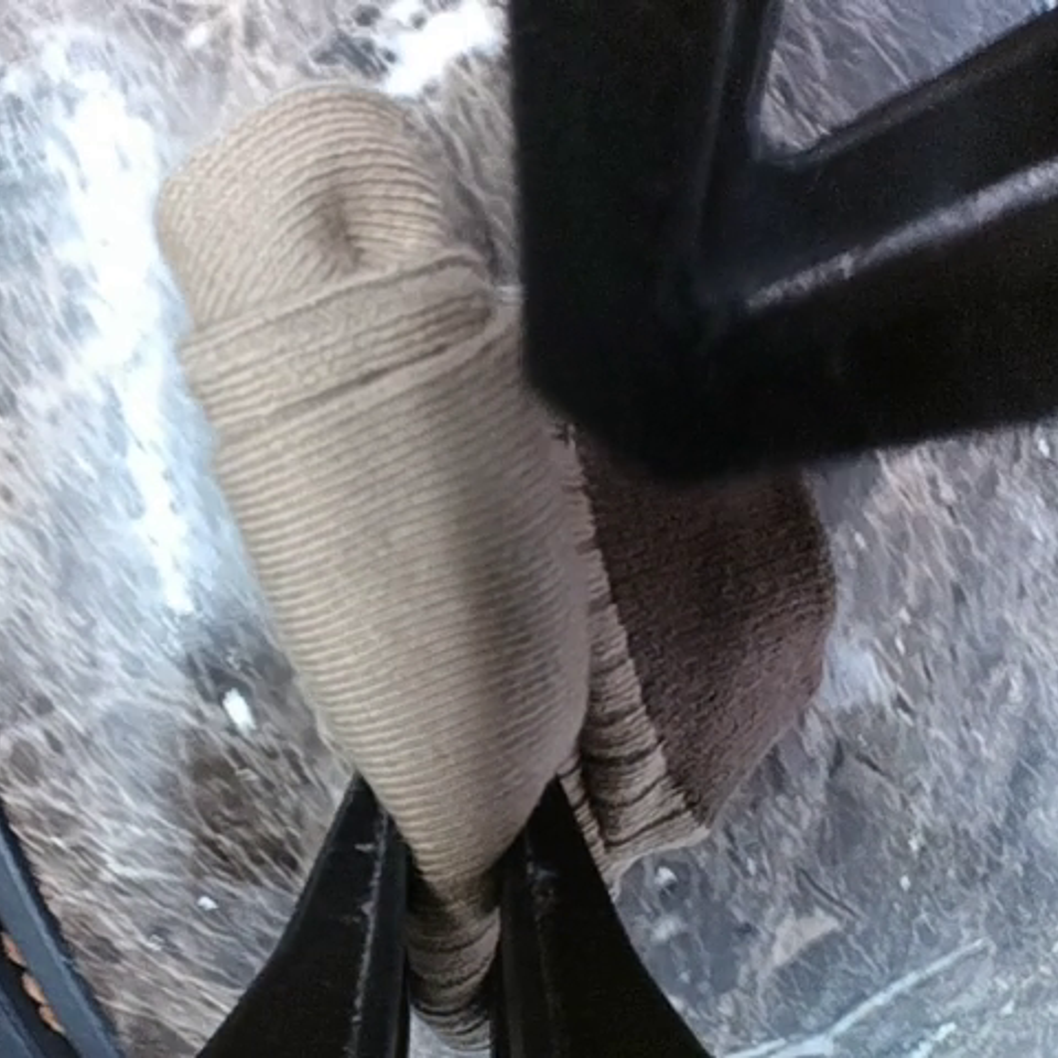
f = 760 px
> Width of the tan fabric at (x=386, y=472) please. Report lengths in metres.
0.027
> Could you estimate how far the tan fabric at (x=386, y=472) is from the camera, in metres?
0.058
